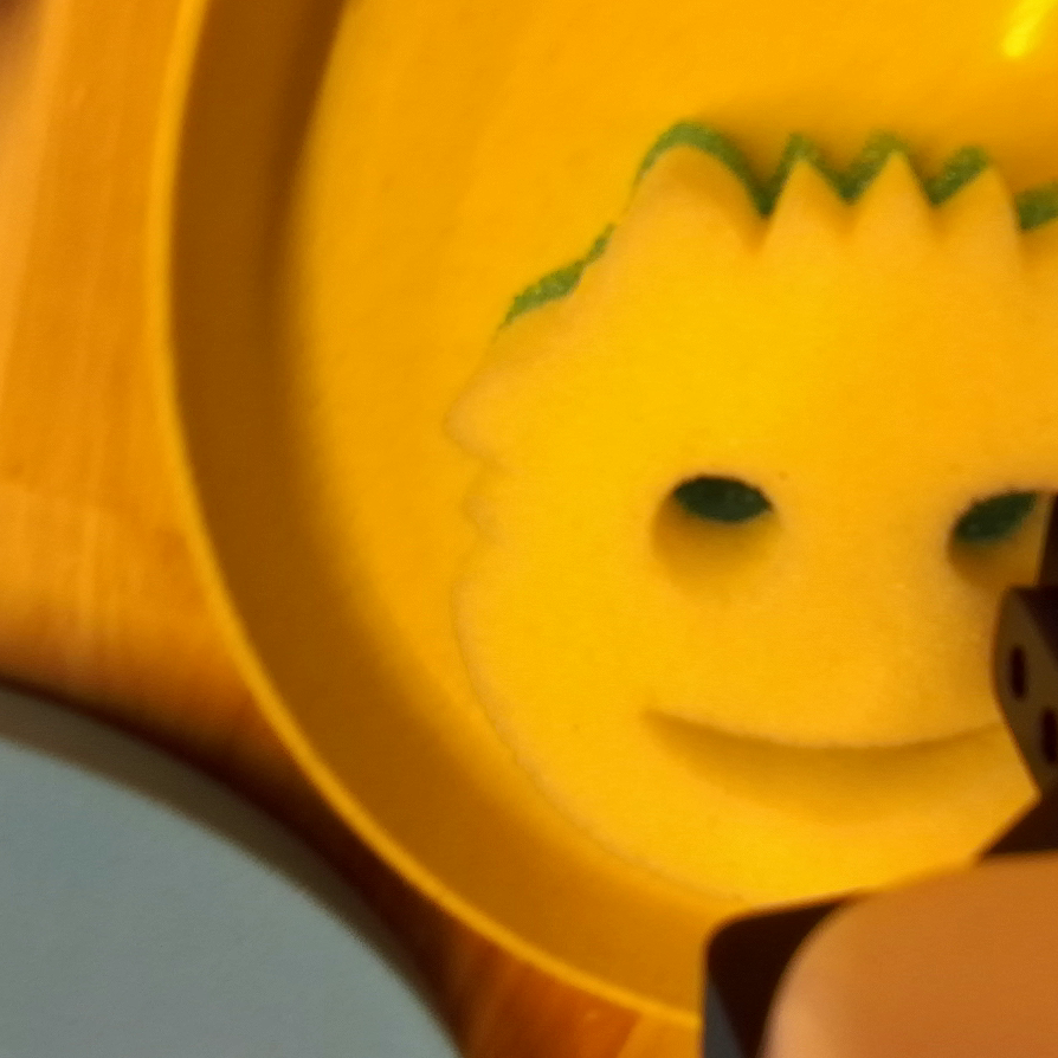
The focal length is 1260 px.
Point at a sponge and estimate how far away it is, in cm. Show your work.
Position in the image: (836, 372)
Endpoints: (583, 828), (1013, 187)
Size in pixels = √((1013 − 583)² + (828 − 187)²) = 772 px
Real size ≈ 9.6 cm
Depth = focal length × real size / size in pixels = 1260 × 9.6 / 772 = 15.7 cm
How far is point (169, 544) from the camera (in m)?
0.198
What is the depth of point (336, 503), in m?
0.189
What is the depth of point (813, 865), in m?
0.172
